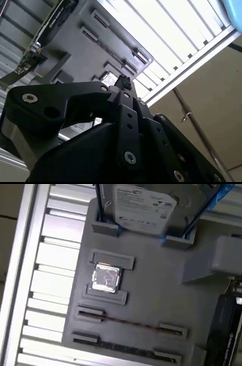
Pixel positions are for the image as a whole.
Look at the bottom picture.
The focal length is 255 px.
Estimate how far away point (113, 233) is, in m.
0.331
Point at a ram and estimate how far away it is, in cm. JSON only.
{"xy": [131, 323], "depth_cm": 34.2}
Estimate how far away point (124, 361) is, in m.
0.353
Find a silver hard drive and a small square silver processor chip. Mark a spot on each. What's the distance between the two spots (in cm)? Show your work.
Silver hard drive: pixel (159, 198), depth ~ 23.3 cm
Small square silver processor chip: pixel (105, 277), depth ~ 33.3 cm
Difference across the image ~ 8.1 cm
Depth difference = 33.3 - 23.3 = 10.0 cm
Distance = sqrt(difference across the image**2 + depth difference**2) = sqrt(8.1**2 + 10.0**2) = 12.9 cm
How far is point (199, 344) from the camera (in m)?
0.343
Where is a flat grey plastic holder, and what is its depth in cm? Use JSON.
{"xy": [163, 292], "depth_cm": 34.3}
